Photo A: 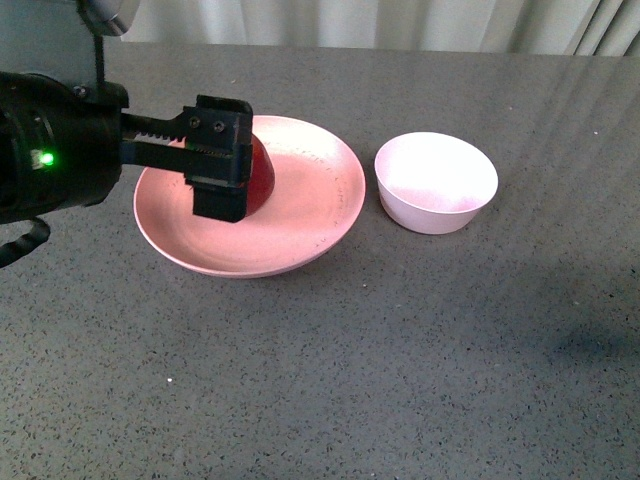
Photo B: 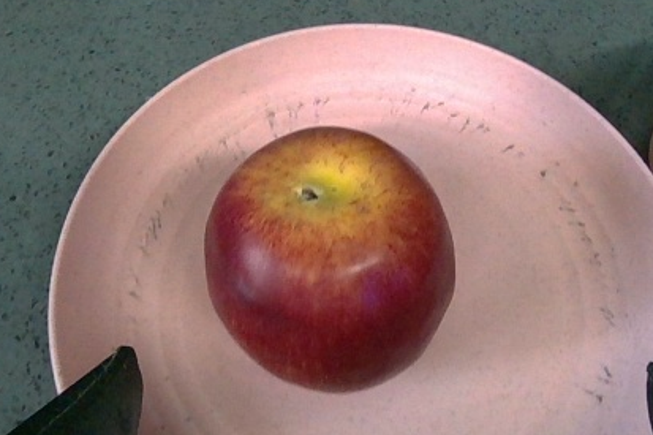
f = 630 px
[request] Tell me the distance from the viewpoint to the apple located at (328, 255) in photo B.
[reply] around 16.6 centimetres
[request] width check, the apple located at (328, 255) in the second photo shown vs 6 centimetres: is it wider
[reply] yes
